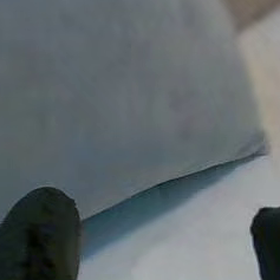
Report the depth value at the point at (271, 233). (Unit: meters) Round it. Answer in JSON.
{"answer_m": 0.09}
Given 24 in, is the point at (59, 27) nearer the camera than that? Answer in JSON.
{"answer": true}
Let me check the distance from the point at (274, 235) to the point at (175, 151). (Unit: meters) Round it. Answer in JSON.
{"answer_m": 0.26}
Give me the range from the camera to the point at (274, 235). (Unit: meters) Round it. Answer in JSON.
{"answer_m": 0.09}
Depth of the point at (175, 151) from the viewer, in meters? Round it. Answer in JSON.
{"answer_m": 0.35}
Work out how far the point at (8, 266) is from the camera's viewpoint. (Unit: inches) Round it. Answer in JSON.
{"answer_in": 3}
